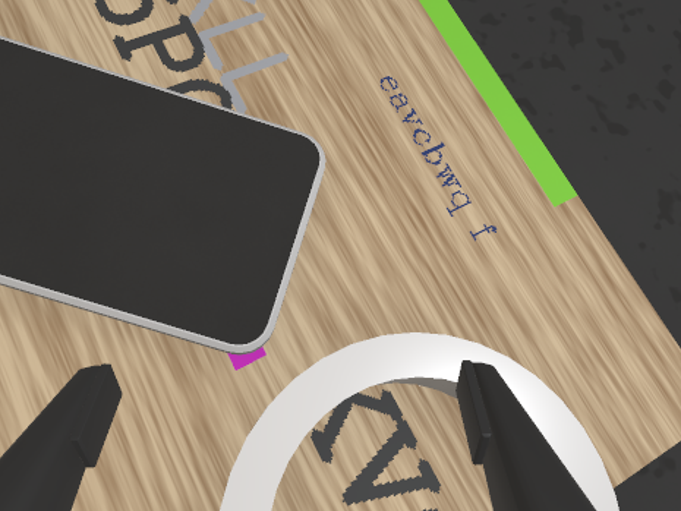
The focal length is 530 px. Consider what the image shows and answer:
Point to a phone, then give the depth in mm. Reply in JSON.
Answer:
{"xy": [125, 195], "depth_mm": 153}

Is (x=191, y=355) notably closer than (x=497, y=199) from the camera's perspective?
Yes

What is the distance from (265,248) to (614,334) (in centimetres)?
11.5

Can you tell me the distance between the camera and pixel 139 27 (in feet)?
0.588

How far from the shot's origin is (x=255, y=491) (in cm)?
12.0

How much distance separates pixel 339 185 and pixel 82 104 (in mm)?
82

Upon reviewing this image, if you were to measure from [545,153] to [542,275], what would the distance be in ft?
0.151

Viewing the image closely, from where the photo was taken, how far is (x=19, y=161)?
0.495 feet

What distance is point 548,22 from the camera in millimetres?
207

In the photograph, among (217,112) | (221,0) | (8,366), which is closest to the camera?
(8,366)

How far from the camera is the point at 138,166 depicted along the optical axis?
0.156 meters

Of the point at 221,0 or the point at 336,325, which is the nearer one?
the point at 336,325

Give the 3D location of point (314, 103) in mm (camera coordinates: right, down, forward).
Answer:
(-9, -52, 181)

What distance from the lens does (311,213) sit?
0.553 feet

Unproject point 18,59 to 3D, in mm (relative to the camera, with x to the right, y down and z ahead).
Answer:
(-99, -60, 160)

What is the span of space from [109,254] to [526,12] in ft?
0.581

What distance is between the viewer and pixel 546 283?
0.174 meters

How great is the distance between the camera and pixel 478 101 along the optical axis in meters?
0.191
